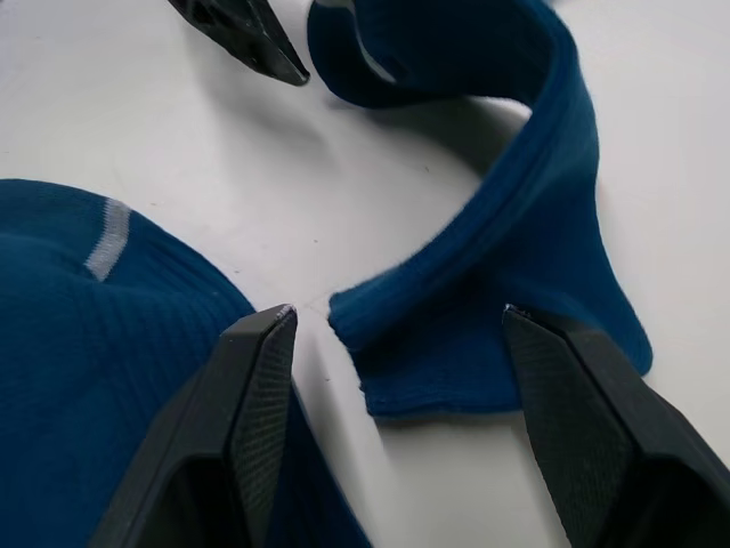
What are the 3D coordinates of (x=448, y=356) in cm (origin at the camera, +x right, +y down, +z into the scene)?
(2.2, 2.1, 11.3)

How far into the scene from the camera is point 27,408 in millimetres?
88

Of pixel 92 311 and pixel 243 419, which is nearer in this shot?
pixel 243 419

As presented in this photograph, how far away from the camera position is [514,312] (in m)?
0.097

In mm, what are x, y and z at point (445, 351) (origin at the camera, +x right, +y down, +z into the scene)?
(21, 20, 114)

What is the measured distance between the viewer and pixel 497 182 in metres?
0.095

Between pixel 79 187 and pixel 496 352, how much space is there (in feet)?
0.452

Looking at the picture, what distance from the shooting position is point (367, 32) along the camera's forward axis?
0.497ft

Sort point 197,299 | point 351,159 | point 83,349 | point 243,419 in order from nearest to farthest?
1. point 243,419
2. point 83,349
3. point 197,299
4. point 351,159

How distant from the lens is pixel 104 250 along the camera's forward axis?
0.428 ft

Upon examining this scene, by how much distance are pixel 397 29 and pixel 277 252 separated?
0.085 metres

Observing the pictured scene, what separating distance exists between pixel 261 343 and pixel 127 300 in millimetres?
45

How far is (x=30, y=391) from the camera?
0.089 metres

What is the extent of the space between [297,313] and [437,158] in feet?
0.255

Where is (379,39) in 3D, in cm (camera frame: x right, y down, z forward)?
(0.6, -8.1, 15.3)

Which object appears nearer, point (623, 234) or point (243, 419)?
point (243, 419)

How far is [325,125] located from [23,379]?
0.397ft

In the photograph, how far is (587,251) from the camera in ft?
0.408

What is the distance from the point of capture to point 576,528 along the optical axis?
70mm

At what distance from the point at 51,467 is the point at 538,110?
123 millimetres

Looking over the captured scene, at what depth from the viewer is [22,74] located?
183 millimetres

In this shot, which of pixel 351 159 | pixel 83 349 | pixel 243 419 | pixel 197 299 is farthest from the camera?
pixel 351 159

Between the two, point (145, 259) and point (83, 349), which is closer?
point (83, 349)
